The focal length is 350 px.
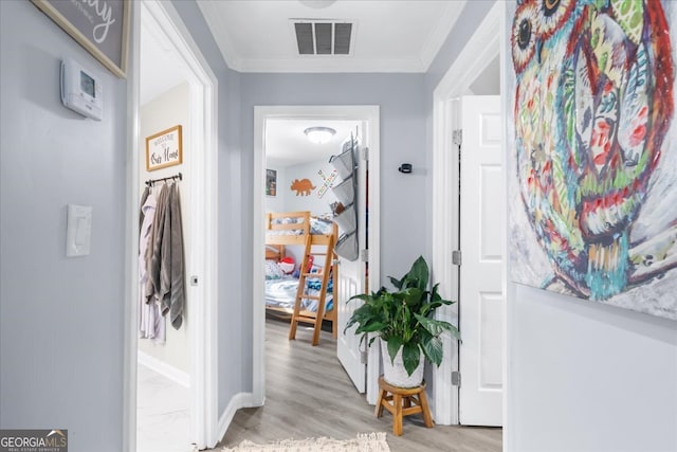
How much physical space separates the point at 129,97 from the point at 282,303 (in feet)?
12.8

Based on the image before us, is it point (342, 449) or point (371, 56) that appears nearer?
point (342, 449)

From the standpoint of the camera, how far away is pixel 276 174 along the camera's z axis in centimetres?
649

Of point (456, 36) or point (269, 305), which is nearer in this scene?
point (456, 36)

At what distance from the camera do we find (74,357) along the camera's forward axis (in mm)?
857

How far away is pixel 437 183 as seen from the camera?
2.23 metres

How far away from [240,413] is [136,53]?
7.08 ft

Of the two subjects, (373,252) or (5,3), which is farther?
(373,252)

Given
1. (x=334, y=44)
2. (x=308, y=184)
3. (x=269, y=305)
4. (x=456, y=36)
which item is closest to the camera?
(x=456, y=36)

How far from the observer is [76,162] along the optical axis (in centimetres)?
86

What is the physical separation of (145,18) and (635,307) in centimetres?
175

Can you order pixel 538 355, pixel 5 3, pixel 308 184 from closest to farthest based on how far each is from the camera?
1. pixel 5 3
2. pixel 538 355
3. pixel 308 184

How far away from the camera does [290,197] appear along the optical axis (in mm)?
6469

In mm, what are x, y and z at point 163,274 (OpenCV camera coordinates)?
(-1337, 372, 2676)

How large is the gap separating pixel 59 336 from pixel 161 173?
2403 mm

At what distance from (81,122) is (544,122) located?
4.14 ft

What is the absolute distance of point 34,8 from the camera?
73 centimetres

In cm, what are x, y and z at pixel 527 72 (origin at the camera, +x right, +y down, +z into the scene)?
(61, -50, 114)

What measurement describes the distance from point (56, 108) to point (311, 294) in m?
3.86

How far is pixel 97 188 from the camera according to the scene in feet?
3.09

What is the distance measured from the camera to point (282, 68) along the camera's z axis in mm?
2445

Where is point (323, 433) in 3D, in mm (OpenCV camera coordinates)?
(-92, 1242, 2100)

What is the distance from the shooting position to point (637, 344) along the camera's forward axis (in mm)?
768
